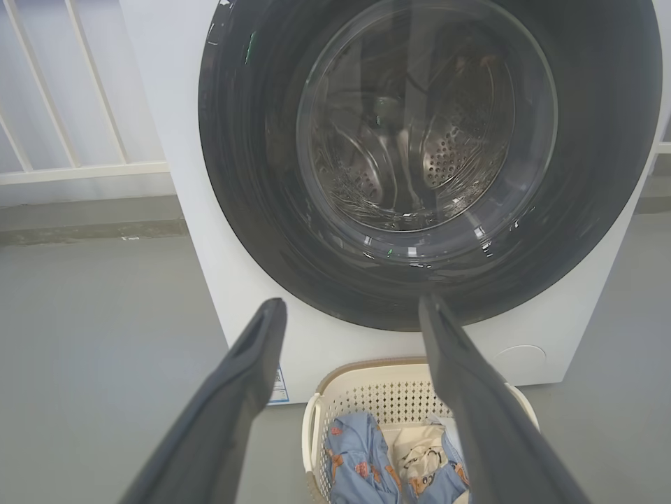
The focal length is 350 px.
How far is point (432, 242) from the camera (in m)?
0.48
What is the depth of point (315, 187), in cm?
42.3
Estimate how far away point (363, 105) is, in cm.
40.4
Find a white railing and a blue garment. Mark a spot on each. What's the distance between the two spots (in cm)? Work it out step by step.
White railing: at (75, 166), depth ~ 105.2 cm
Blue garment: at (364, 477), depth ~ 44.3 cm
Gap across the image ~ 104.3 cm
Depth gap = 105.2 - 44.3 = 60.9 cm
Straight-line distance = sqrt(gap across the image**2 + depth gap**2) = sqrt(104.3**2 + 60.9**2) = 120.8 cm
